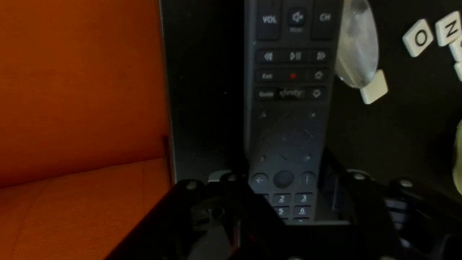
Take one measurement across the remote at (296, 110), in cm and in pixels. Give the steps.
Physical span ~ 4.4 cm
Endpoints: (244, 110), (329, 111)
Span in the image = sqrt((329 - 244)**2 + (111 - 110)**2) = 85 px
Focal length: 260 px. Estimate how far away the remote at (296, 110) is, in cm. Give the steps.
Depth = focal length * physical span / span in the image = 260 * 4.4 / 85 = 13.5 cm
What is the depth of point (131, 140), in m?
0.612
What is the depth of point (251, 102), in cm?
13.2
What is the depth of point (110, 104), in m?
0.571
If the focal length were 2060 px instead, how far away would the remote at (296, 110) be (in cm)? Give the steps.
Depth = focal length * physical span / span in the image = 2060 * 4.4 / 85 = 106.6 cm
